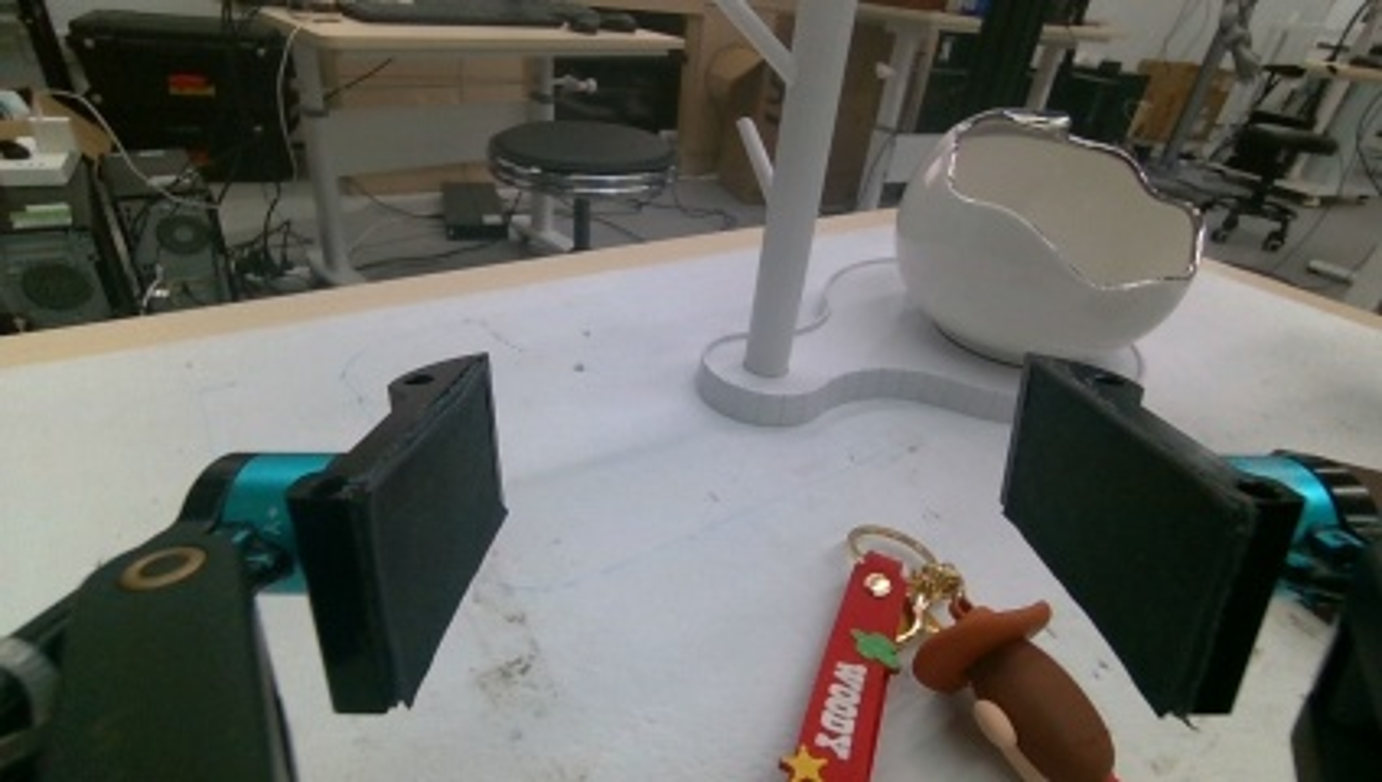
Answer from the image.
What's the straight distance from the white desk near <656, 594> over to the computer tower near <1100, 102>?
About 403.7 cm, straight-line.

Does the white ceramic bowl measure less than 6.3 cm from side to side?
No.

